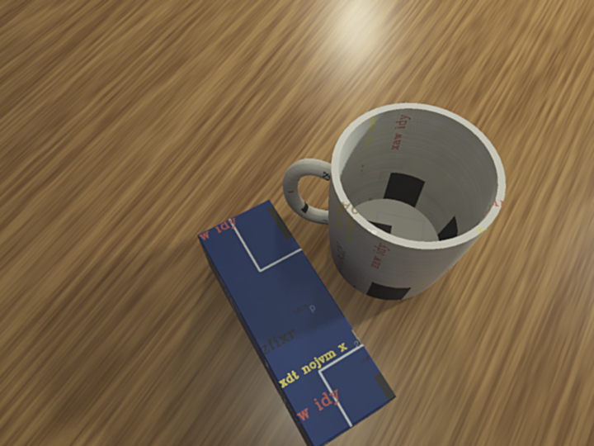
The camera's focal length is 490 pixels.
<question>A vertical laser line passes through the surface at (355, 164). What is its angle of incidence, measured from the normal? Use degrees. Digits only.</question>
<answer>87</answer>
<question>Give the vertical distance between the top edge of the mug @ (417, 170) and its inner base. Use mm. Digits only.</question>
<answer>96</answer>
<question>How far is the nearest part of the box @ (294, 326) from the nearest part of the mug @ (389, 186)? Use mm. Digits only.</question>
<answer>11</answer>
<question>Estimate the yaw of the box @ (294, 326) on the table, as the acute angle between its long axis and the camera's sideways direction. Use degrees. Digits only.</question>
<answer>60</answer>
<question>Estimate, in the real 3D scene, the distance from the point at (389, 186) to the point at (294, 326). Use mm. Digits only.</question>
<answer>138</answer>
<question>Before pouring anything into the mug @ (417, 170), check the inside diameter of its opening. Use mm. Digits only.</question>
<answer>87</answer>
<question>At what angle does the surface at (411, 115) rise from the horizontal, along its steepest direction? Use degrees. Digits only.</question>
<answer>89</answer>
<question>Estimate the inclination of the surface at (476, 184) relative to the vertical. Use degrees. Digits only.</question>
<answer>2</answer>
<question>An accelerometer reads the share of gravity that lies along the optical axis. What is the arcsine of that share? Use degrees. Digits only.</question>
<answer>63</answer>
